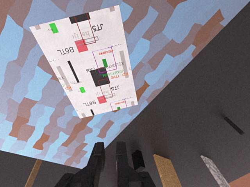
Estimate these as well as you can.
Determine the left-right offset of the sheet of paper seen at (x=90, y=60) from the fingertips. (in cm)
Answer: Just about 7.7 cm to the left.
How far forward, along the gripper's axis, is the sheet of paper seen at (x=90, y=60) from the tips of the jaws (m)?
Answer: Approximately 0.263 m.
